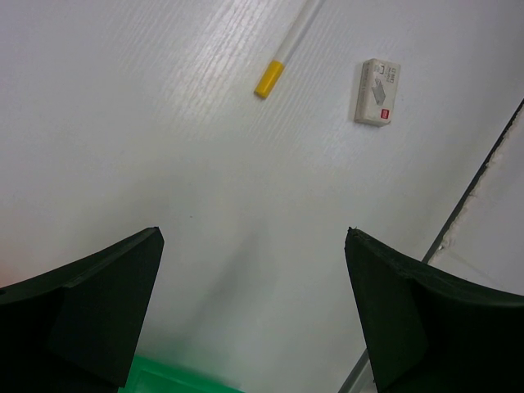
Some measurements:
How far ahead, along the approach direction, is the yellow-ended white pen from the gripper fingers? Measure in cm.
Around 17.1 cm to go.
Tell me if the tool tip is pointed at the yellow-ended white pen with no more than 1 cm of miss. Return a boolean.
False
